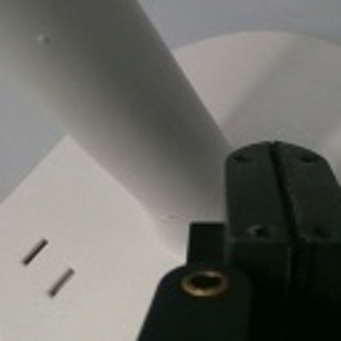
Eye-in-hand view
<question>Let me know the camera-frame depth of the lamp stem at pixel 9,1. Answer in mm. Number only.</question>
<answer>69</answer>
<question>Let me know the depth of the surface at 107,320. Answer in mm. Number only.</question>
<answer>131</answer>
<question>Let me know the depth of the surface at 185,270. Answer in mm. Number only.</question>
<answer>71</answer>
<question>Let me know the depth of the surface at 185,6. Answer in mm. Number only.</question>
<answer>213</answer>
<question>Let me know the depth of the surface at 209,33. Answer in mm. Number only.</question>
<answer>202</answer>
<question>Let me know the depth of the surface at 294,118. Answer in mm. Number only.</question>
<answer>136</answer>
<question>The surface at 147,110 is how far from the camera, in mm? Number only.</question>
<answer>93</answer>
